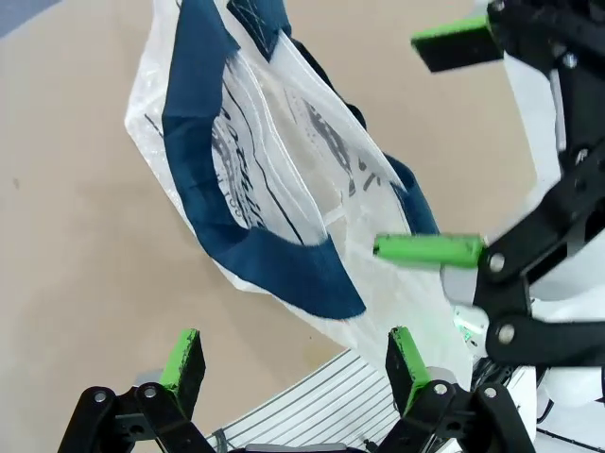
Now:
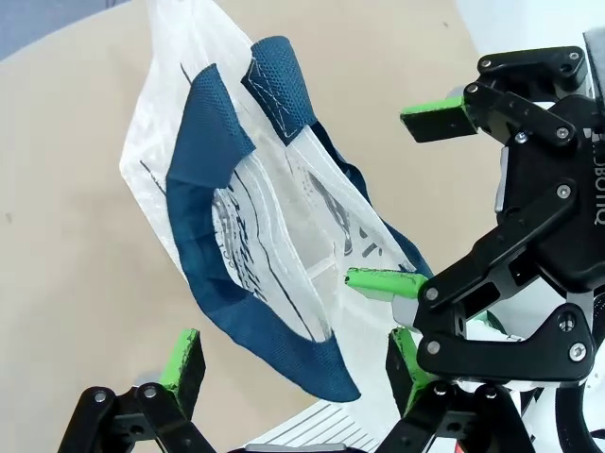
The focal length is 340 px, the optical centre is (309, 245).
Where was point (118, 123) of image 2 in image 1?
[122, 83]
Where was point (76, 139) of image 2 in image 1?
[81, 102]
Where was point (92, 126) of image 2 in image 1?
[96, 89]
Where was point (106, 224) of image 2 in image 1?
[112, 181]
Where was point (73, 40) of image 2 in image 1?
[75, 11]
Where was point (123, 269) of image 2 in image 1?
[130, 225]
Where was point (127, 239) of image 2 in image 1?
[133, 195]
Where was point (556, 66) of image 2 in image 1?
out of view
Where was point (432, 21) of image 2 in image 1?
out of view
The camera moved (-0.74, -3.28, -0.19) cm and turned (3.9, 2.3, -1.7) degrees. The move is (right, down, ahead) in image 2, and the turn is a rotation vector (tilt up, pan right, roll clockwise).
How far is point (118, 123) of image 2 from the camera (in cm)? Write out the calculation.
Match in image 1: (122, 83)
Lens distortion: too large to triangulate
Depth ≈ 32.9 cm
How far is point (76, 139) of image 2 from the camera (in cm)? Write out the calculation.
Match in image 1: (81, 102)
Lens distortion: too large to triangulate
Depth ≈ 30.9 cm
